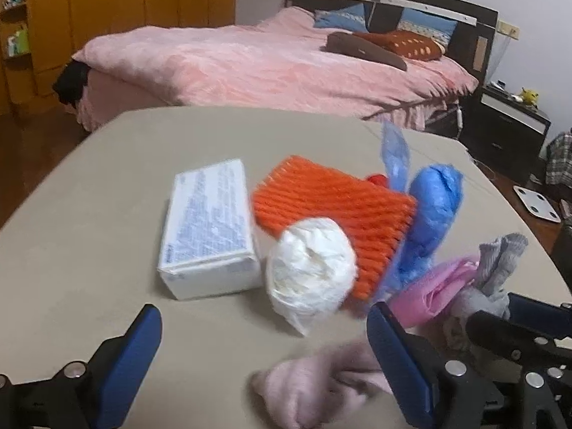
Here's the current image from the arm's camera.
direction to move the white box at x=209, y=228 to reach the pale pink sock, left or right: right
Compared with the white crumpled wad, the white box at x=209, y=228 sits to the left in the photo.
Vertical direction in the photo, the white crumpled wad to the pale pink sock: down.
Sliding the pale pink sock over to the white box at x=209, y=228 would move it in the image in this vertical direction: up.
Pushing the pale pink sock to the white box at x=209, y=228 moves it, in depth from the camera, farther
